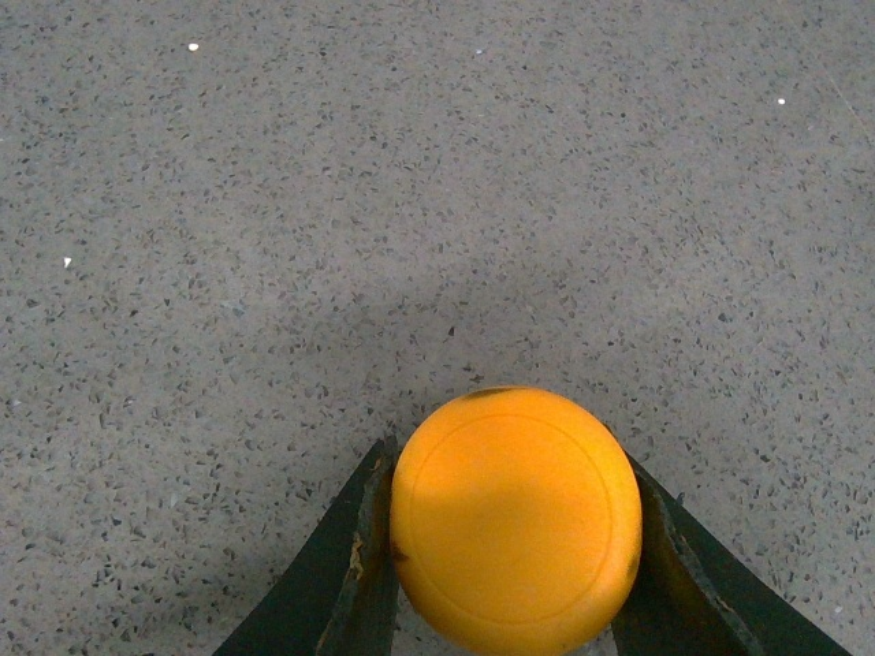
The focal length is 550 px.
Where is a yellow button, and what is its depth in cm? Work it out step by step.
Position in the image: (517, 502)
Endpoints: (391, 521), (640, 521)
Apparent size = 640 − 391 = 249 px
Physical size ≈ 3.6 cm
Depth = focal length × physical size ÷ apparent size = 550 × 3.6 ÷ 249 = 8.0 cm
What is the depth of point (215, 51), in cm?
19.5
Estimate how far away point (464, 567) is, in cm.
7.5
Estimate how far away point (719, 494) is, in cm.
15.5
